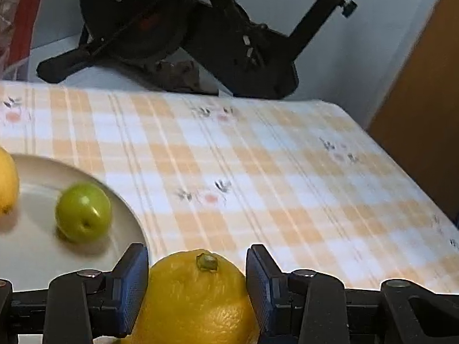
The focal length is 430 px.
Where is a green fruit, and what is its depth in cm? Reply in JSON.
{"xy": [83, 209], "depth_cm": 31.1}
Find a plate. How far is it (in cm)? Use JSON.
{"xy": [23, 250], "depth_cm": 30.6}
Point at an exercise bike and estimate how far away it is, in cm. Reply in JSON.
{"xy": [144, 11], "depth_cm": 137.8}
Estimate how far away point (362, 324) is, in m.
0.095
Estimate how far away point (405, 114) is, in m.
0.869
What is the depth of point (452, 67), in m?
0.777
